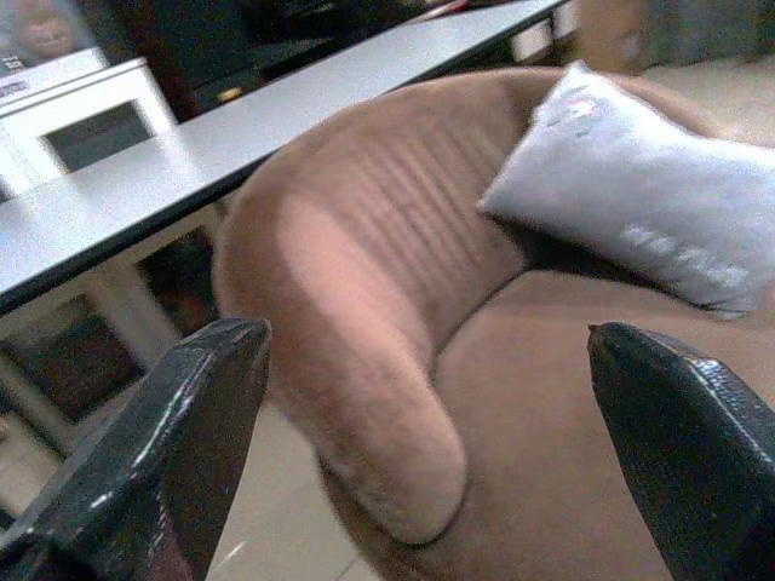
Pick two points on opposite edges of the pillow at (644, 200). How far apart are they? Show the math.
Real size ≈ 21.3 cm
Edges: (617, 262), (679, 125)
Size in the image = √((679 - 617)² + (262 - 125)²) = 150 px
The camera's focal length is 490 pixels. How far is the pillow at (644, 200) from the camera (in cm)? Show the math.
Distance from the camera = focal length × real size / size in the image = 490 × 21.3 / 150 = 69.6 cm
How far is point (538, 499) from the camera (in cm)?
52.8
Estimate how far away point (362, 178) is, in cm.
72.1
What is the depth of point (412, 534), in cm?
50.4
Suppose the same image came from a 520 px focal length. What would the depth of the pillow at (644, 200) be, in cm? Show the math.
Distance from the camera = focal length × real size / size in the image = 520 × 21.3 / 150 = 73.8 cm
